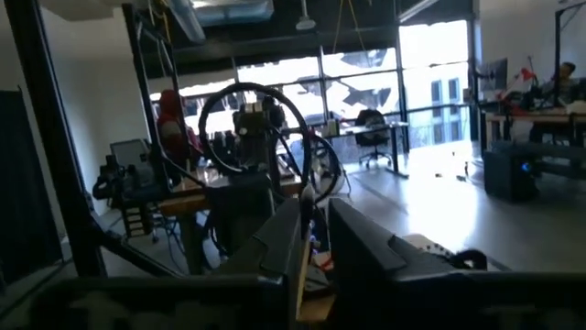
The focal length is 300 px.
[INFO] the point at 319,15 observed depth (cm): 445
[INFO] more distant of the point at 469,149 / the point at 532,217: point at 469,149
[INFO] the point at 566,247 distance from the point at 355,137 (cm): 291
